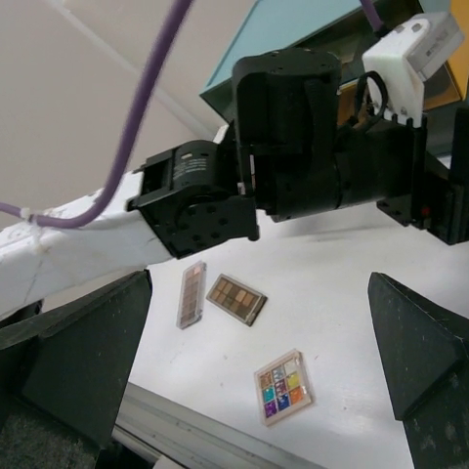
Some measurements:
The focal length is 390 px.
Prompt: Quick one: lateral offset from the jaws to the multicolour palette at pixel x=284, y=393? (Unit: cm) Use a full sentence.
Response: With respect to the gripper tips, the lateral displacement of the multicolour palette at pixel x=284, y=393 is 2.0 cm to the right.

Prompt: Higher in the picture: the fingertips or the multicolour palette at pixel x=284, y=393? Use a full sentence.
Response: The fingertips are higher in the picture.

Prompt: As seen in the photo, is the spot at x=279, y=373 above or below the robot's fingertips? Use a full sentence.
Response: The spot at x=279, y=373 appears below the robot's fingertips in the photo.

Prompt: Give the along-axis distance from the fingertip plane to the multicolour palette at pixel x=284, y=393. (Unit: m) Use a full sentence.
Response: Projected onto the approach axis, the distance from the fingertips to the multicolour palette at pixel x=284, y=393 comes to 0.068 m.

